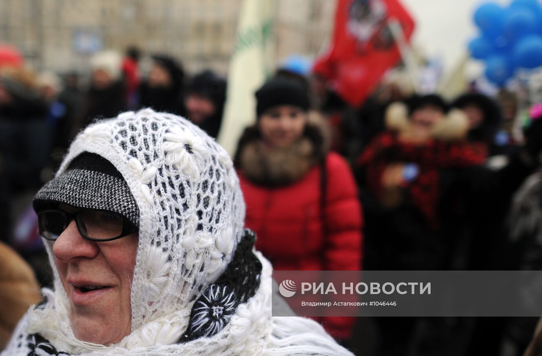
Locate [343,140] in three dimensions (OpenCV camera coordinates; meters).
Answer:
(0.81, -0.42, 5.63)

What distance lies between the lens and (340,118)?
5.78m

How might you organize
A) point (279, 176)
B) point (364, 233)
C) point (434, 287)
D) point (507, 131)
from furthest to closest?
point (507, 131) → point (364, 233) → point (279, 176) → point (434, 287)

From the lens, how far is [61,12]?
21050 millimetres

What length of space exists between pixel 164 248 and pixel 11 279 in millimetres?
1249

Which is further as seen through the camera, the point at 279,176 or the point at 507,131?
the point at 507,131

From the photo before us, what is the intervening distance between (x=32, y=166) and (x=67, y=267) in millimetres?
3362

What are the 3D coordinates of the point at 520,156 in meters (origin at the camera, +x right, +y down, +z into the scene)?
(1.58, -0.14, 3.19)

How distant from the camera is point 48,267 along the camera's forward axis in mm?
1884

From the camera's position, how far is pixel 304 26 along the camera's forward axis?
21.2 feet

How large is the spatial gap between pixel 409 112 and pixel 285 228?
2.09m

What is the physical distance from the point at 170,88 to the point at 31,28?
2029 centimetres

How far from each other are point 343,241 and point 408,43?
119 inches

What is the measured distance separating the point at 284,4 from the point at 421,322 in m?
3.43

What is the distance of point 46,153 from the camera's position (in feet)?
15.1

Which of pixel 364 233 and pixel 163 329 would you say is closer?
pixel 163 329

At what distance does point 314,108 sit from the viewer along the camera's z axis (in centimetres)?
362

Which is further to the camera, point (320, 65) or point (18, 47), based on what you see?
point (18, 47)

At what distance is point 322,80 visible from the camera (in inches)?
245

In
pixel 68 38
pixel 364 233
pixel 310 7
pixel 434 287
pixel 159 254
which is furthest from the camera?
pixel 68 38

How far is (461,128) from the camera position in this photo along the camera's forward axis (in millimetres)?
3989

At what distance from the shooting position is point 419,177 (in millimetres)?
3860

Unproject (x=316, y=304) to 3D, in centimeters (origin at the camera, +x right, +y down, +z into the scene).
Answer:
(15, 42, 167)
